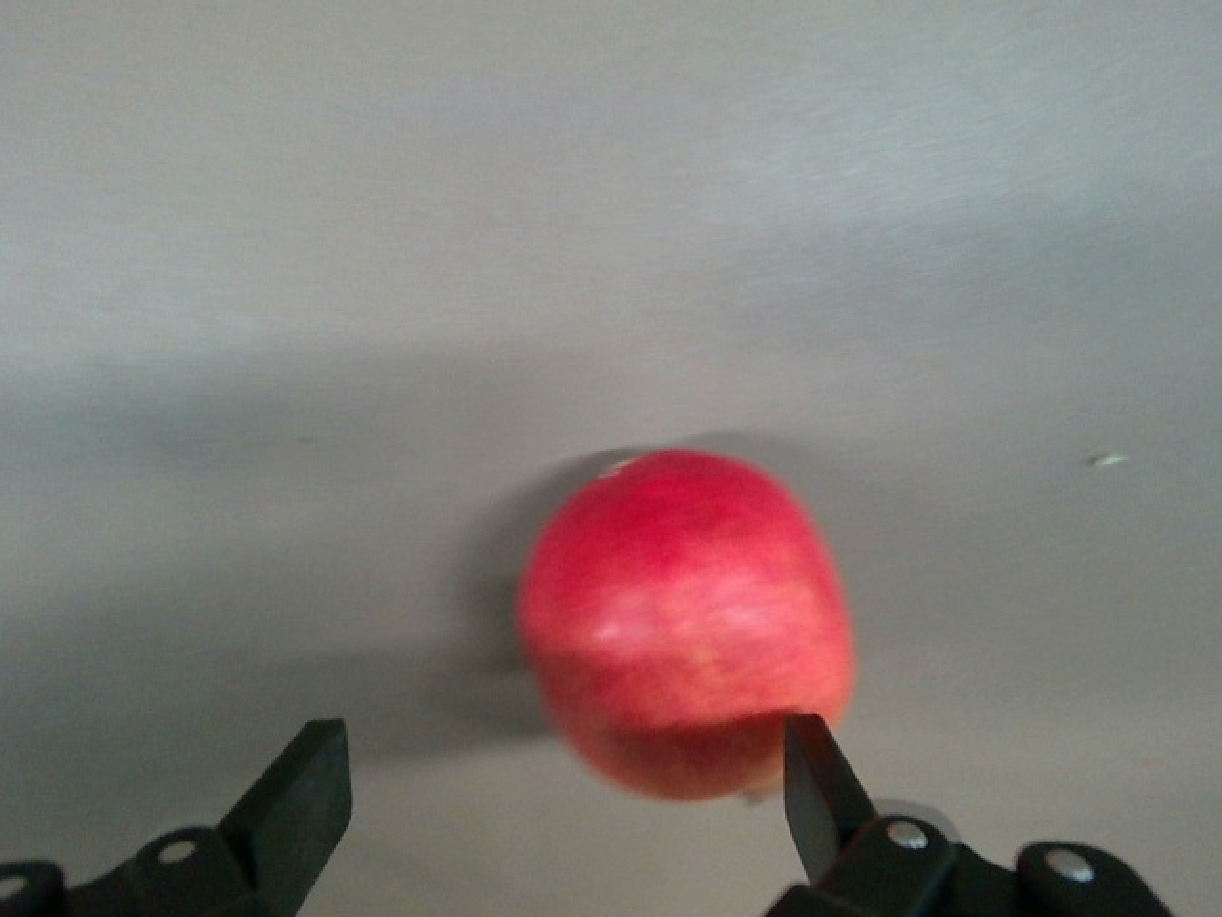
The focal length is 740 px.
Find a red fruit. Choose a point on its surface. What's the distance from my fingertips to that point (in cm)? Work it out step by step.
Where the fingertips would meet: pixel (567, 730), depth ≈ 16.4 cm
Red fruit: pixel (684, 616), depth ≈ 16.1 cm
Ahead = object depth - fingertip depth = 16.1 - 16.4 = -0.3 cm
Right of the fingertips ≈ 2.6 cm
Down from the fingertips ≈ -2.6 cm
Distance = sqrt(ahead^2 + right^2 + down^2) = sqrt((-0.3)^2 + 2.6^2 + (-2.6)^2) = 3.7 cm
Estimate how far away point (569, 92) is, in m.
0.176
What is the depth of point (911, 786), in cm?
22.3
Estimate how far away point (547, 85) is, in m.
0.175
